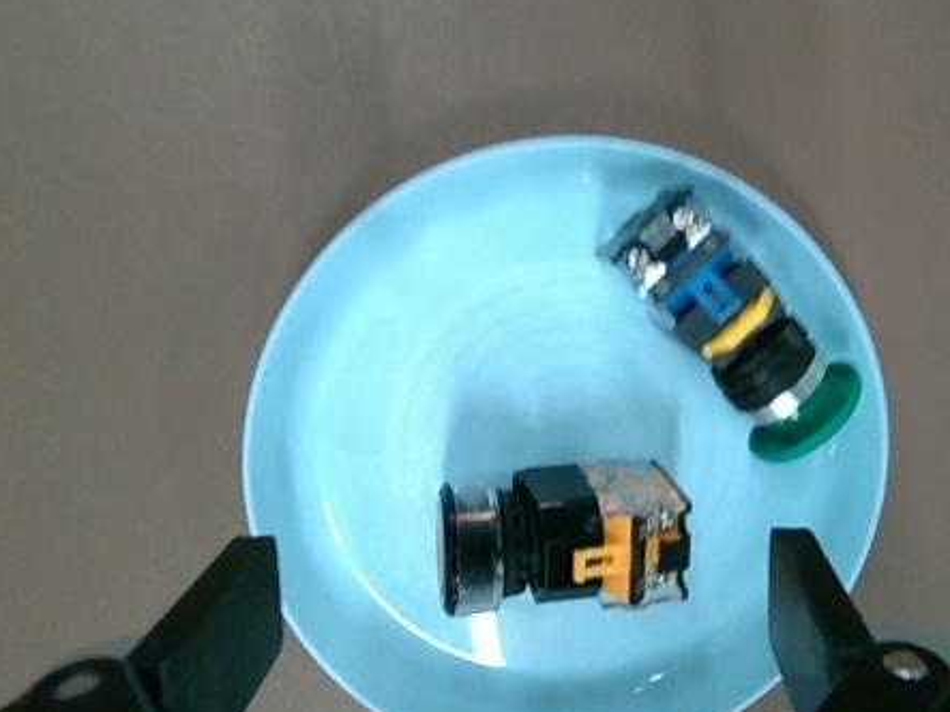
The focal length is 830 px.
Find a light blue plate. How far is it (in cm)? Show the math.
Pixel: (457, 344)
Opposite edges: (245, 439), (886, 439)
Span in the image = 886 − 245 = 641 px
Physical span ≈ 18.4 cm
Depth = focal length × physical span / span in the image = 830 × 18.4 / 641 = 23.8 cm
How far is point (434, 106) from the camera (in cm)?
24.3
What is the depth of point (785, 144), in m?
0.254
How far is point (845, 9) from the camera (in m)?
0.252
